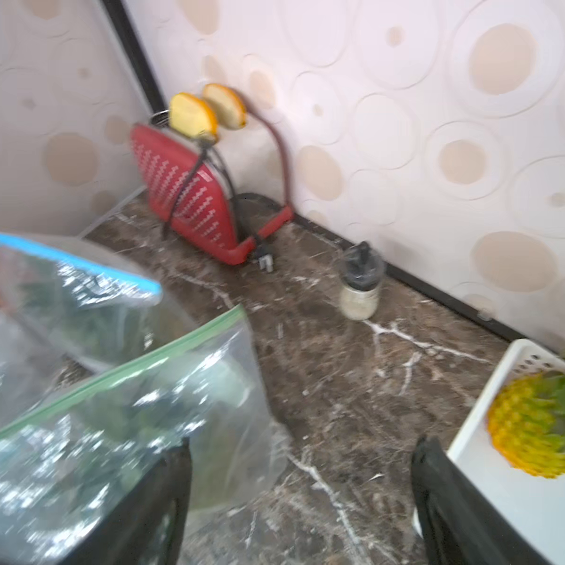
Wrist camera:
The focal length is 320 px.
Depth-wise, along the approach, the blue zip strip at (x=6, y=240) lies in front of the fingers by 184 mm.
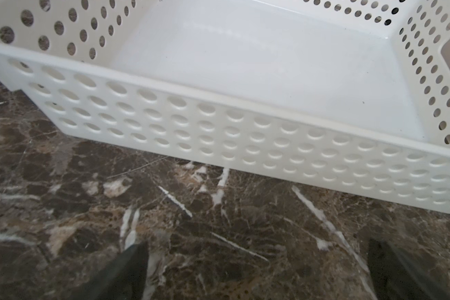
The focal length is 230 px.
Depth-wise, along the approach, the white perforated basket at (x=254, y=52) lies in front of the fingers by 194 mm.
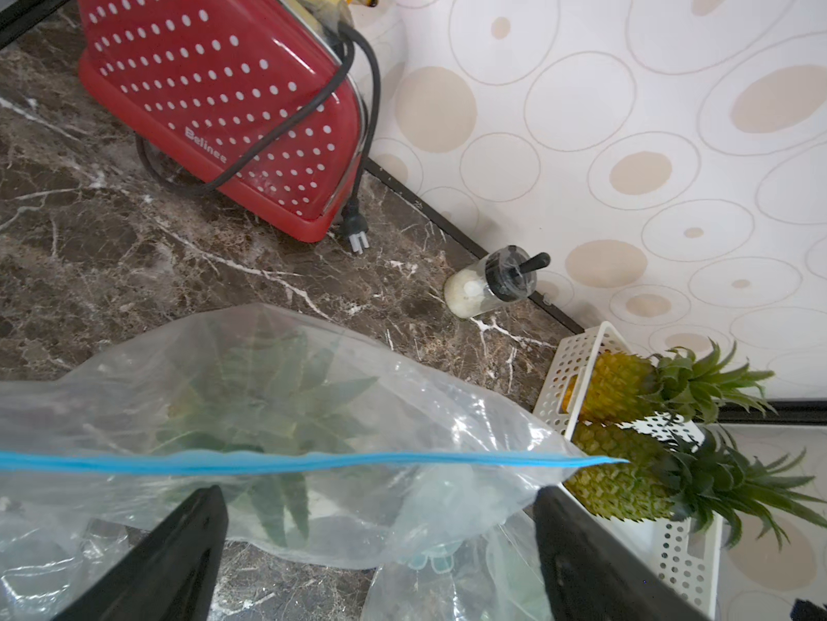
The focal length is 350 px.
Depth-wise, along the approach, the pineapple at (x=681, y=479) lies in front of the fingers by 191 mm.
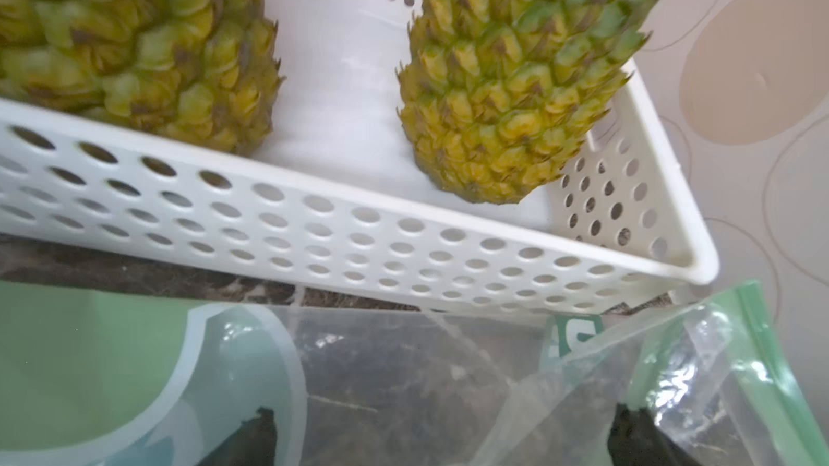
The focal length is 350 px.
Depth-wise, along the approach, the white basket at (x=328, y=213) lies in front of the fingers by 39 mm.
